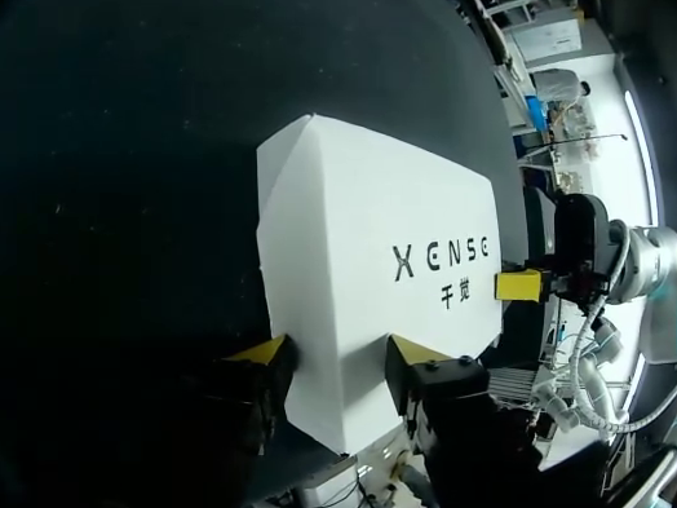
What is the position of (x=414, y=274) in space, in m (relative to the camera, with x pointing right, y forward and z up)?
(0.037, 0.130, -0.010)

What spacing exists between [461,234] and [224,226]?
14.5cm

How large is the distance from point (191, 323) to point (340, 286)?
0.063 metres

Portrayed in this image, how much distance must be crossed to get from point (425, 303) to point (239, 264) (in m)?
0.095

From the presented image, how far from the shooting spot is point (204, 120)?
10.0 cm

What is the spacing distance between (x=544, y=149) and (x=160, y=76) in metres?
4.371

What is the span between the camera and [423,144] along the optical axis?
0.215 m

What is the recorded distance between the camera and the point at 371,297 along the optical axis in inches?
4.38

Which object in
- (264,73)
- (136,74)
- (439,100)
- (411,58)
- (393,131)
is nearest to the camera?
(136,74)

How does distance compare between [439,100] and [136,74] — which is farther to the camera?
[439,100]

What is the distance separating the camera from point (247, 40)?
110mm

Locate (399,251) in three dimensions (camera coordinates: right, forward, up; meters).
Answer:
(0.028, 0.123, 0.001)

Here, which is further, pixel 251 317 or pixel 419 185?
pixel 419 185

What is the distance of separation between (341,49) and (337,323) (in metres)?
0.182

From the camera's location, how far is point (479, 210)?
0.637 ft

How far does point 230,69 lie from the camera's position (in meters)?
0.106

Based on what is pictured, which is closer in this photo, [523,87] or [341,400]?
[341,400]

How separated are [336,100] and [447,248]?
0.377 ft

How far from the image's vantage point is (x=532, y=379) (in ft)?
4.339

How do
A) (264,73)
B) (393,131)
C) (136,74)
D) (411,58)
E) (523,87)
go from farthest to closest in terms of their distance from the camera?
(523,87) > (411,58) > (393,131) > (264,73) > (136,74)

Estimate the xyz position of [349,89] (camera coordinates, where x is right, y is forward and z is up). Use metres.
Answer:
(0.007, 0.159, 0.110)

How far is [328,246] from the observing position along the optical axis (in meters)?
0.099

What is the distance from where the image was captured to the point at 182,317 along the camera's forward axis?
94mm
